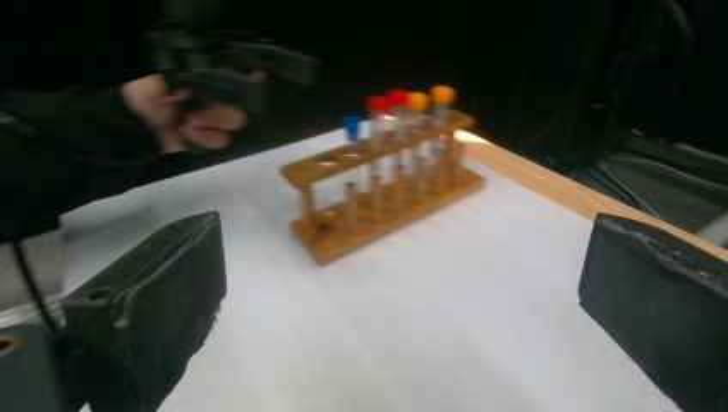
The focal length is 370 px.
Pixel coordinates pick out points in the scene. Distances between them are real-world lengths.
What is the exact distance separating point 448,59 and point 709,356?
5.199ft

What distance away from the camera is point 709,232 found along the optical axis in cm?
125.4

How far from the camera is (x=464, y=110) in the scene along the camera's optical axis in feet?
5.156

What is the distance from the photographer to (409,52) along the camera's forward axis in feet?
4.501

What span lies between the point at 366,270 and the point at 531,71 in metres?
1.292

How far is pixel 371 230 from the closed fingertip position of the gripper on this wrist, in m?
0.277

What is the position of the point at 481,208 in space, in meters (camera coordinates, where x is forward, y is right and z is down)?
(0.439, 0.140, 0.002)

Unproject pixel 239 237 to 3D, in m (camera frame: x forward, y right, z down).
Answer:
(0.409, -0.135, 0.034)

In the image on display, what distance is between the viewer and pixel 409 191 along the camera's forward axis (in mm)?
441

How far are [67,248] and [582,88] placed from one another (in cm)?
154.5

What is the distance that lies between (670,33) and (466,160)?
1.215m

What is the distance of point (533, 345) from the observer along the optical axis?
29.3 cm

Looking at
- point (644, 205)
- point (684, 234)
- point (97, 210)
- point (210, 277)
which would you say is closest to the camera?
point (210, 277)

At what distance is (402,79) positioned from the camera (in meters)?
1.421

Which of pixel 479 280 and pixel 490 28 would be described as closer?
pixel 479 280

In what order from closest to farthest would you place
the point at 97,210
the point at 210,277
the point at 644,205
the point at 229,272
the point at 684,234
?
the point at 210,277 → the point at 229,272 → the point at 684,234 → the point at 97,210 → the point at 644,205

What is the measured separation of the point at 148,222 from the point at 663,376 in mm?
480

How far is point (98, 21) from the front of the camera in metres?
0.582

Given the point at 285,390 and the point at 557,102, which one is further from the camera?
the point at 557,102

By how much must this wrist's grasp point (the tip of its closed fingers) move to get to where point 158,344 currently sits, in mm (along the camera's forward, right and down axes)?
(-48, -45, 16)

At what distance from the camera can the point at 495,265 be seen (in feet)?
1.198

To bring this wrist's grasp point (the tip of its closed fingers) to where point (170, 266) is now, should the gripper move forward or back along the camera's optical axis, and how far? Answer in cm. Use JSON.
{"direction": "back", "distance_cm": 4.4}

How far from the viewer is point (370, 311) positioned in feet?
1.066

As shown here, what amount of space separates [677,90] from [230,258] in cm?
212.8

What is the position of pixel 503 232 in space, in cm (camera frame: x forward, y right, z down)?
(40.4, 15.4, 2.8)

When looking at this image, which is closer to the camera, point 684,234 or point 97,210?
point 684,234

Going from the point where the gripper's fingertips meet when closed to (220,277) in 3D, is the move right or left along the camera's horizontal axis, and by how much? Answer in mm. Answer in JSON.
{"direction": "left", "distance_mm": 42}
